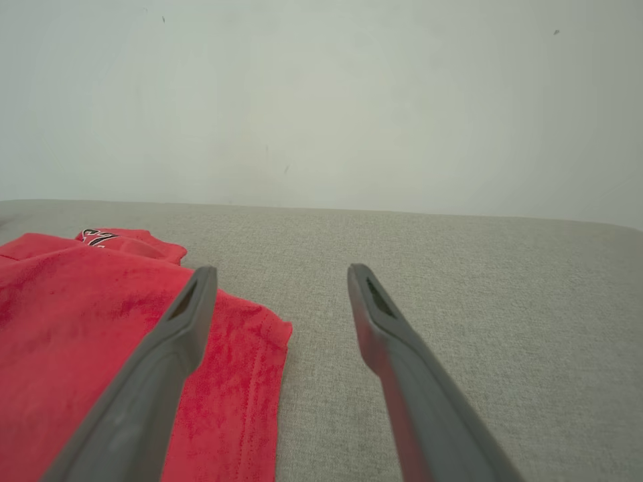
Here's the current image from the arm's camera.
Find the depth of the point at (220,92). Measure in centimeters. 54.3 cm
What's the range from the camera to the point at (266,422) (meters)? 0.178 m
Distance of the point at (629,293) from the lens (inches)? 11.5 in
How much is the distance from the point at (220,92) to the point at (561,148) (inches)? 21.7 in
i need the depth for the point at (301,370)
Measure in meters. 0.212 m
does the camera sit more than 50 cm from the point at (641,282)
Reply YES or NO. NO
